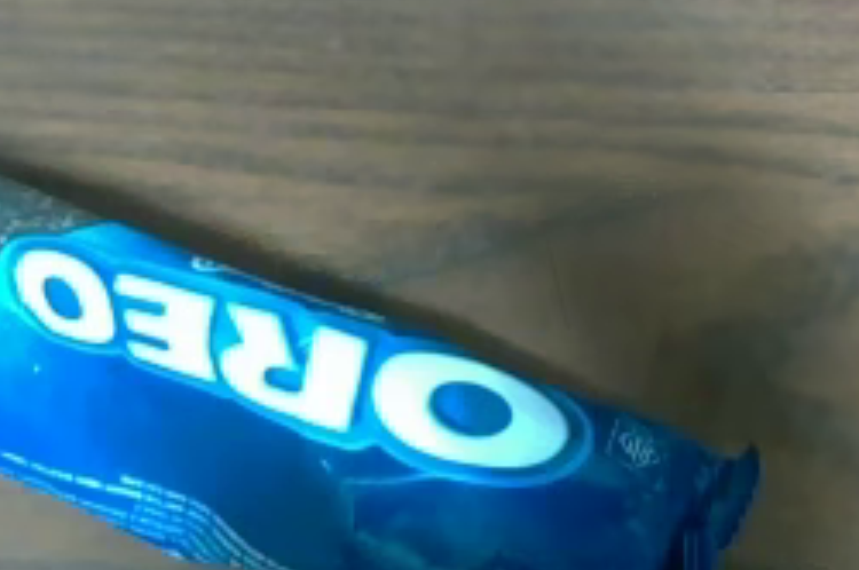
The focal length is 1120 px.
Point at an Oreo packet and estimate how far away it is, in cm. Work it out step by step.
Pixel: (276, 430)
Endpoints: (100, 516), (205, 258)
Size in pixels = sqrt((205 - 100)**2 + (516 - 258)**2) = 279 px
Real size ~ 4.4 cm
Distance from the camera = focal length * real size / size in pixels = 1120 * 4.4 / 279 = 17.7 cm
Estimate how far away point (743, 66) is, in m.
0.226
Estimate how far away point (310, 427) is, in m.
0.161
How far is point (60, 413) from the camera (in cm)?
16.7
